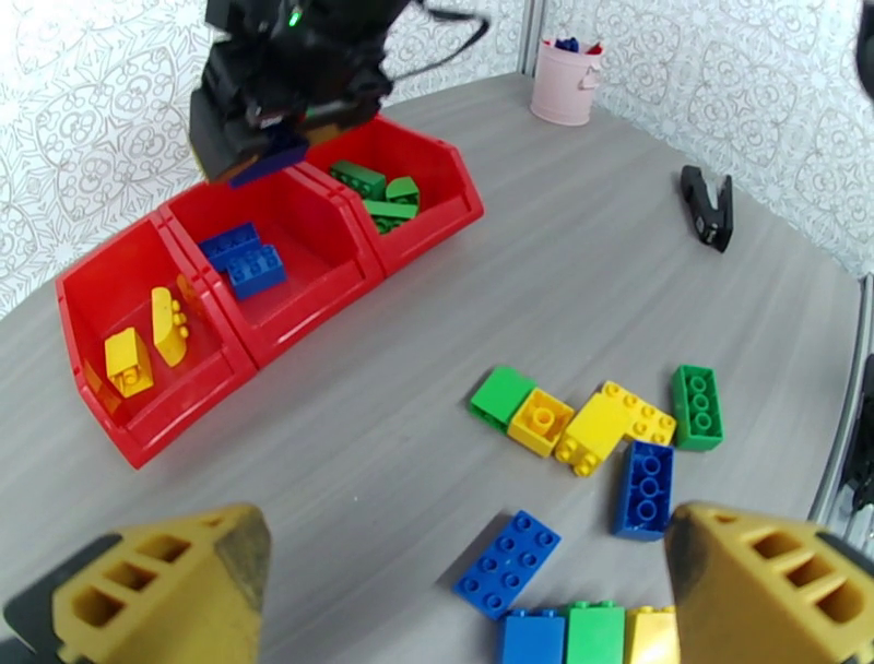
Suppose a hand presses on the camera-view left side of the yellow brick at x=541, y=418 and shoves it sideways; will the yellow brick at x=541, y=418 go away from the gripper or toward the gripper?

Away from the gripper

Reading across the image the way English is read, which one comes earlier, the yellow brick at x=541, y=418 or the green brick at x=696, y=408?

The yellow brick

Using top-left origin pixel coordinates, which of the yellow brick at x=541, y=418 or the blue lego at x=496, y=579 has the maximum vertical coordinate?

The blue lego

Is the green brick at x=696, y=408 the wrong answer to 'which is more to the right in this image, the green brick at x=696, y=408 or the blue lego at x=496, y=579?'

No

